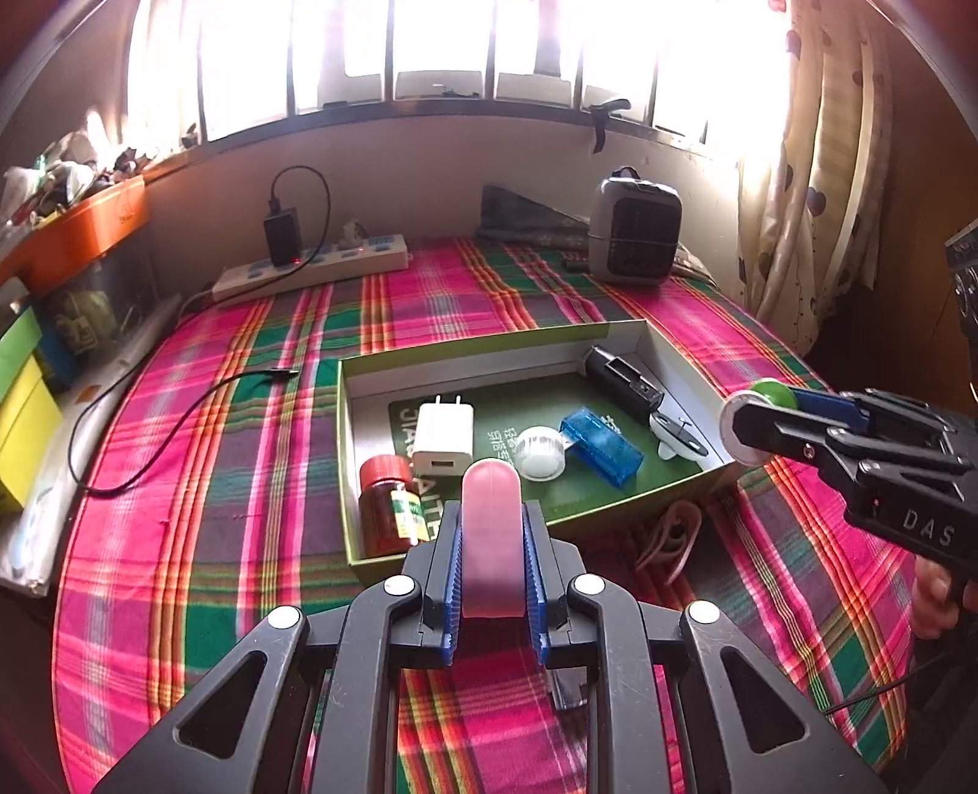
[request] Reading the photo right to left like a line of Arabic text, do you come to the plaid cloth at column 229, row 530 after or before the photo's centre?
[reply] after
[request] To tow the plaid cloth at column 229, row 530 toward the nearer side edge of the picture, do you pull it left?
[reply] yes
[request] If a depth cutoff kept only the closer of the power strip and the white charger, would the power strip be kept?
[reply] no
